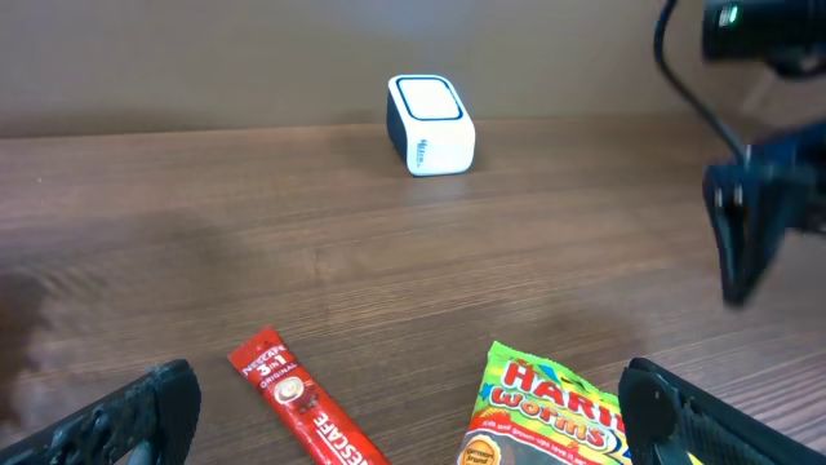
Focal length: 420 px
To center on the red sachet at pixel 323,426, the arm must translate left.
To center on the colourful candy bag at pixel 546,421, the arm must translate right.
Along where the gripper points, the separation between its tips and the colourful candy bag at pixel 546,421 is 3.8 inches.
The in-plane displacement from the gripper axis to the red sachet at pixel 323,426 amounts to 2.1 inches to the left and 5.3 inches down.
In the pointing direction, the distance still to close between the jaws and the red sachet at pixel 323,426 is 3.8 inches.
